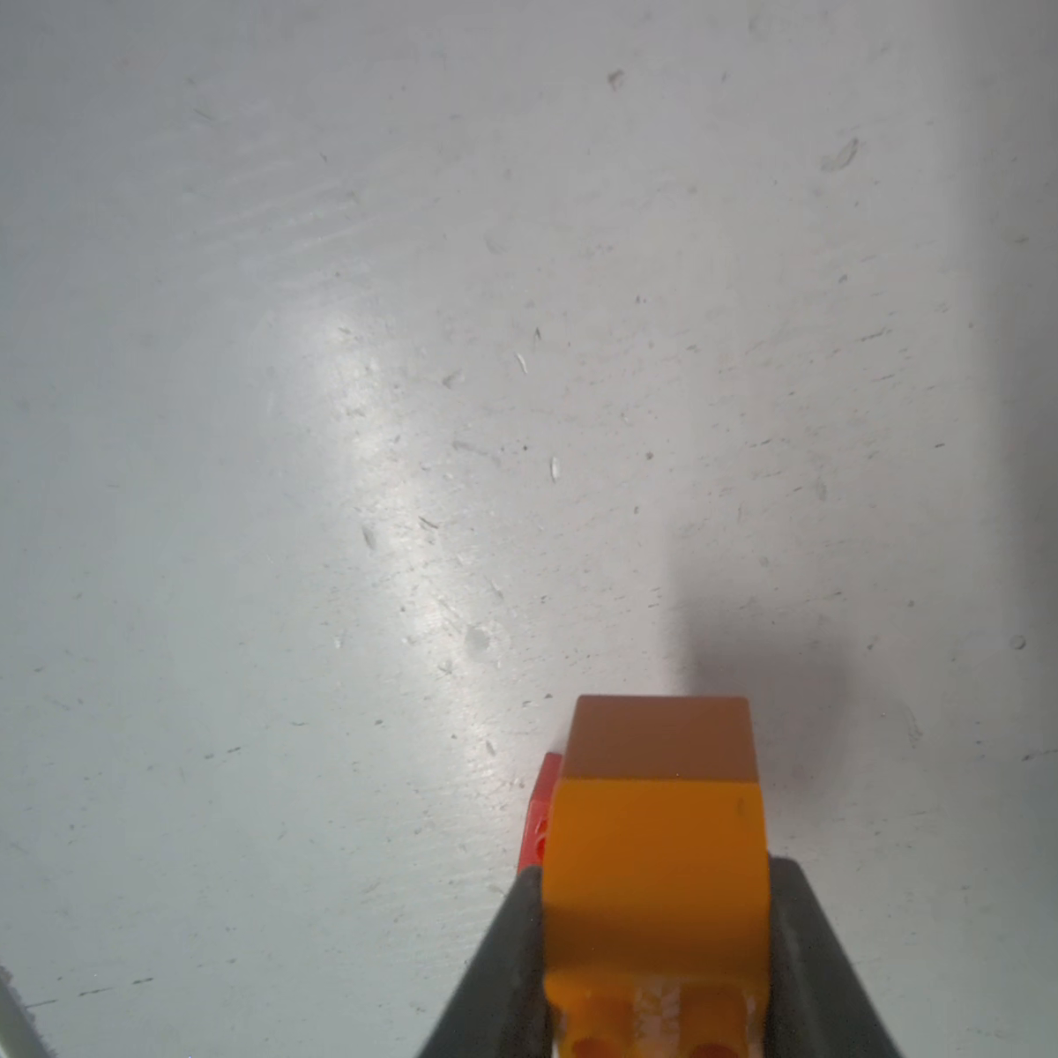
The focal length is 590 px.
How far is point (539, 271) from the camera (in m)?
0.128
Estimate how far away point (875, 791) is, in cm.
15.1
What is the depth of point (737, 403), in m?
0.132
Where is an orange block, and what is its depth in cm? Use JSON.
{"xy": [657, 883], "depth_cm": 8.1}
